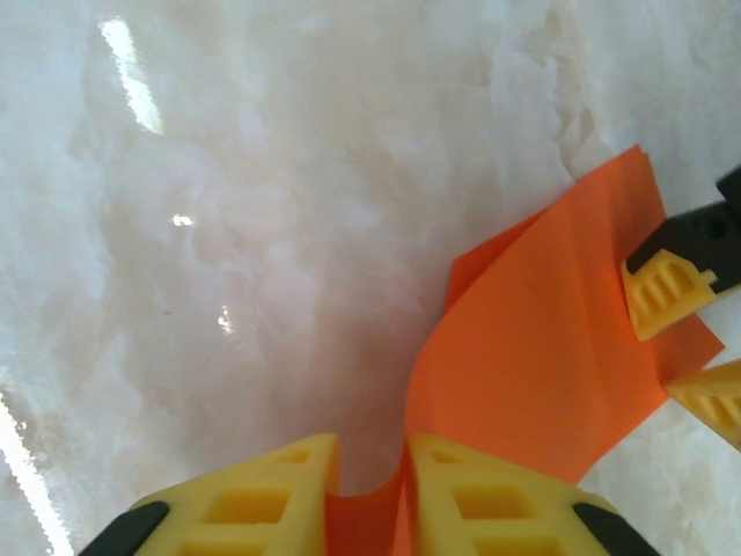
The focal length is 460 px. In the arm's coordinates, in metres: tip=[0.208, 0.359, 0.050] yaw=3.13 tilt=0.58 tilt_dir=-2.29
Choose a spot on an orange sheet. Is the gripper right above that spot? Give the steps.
Orange sheet: pixel (534, 373)
Going straight down, the gripper lands at: (315, 402)
Error right in the picture ~ 0.074 m
Error up in the picture ~ 0.003 m
Picture right, in the arm's axes = (cos(yaw), sin(yaw)) = (cos(3.13), sin(3.13)) = (-1.000, 0.012)
Picture up, in the arm's axes = (-sin(yaw), cos(yaw)) = (-0.012, -1.000)
Move = error right * picture right + error up * picture up = 0.074 * (-1.000, 0.012) + 0.003 * (-0.012, -1.000) = (-0.074, -0.002) m
Target = tip + move = (0.208, 0.359) + (-0.074, -0.002) = (0.134, 0.357) m
Length of the move = sqrt((-0.074)**2 + (-0.002)**2) = 0.074 m
Lined up (within 0.02 m)? 0.074 >= 0.02, so no
